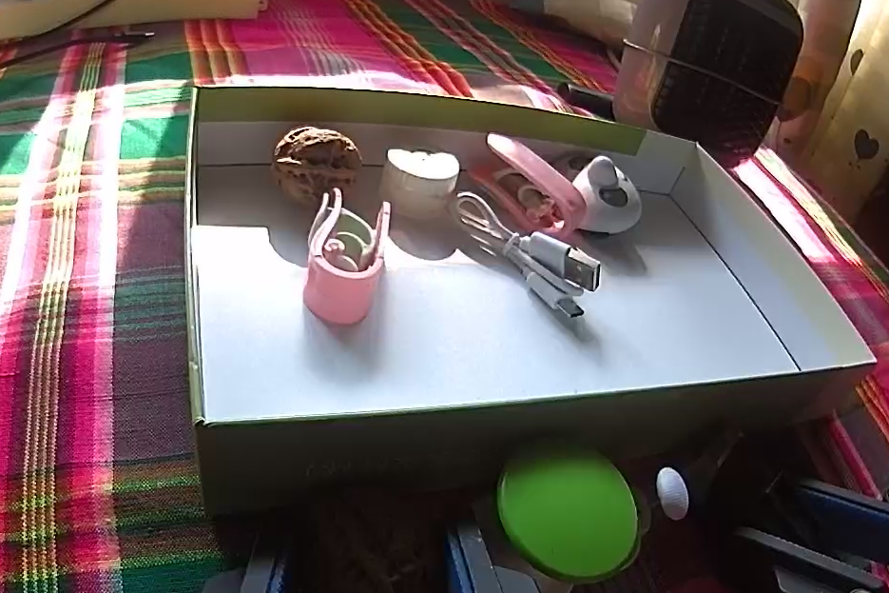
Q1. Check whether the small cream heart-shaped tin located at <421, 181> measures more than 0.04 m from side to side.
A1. No

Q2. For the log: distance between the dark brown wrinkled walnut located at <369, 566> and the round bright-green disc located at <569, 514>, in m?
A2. 0.041 m

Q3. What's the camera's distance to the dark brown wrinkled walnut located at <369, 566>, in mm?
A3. 107 mm

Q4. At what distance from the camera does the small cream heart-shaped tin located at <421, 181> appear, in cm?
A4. 19.8 cm

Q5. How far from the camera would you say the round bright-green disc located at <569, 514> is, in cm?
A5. 11.1 cm

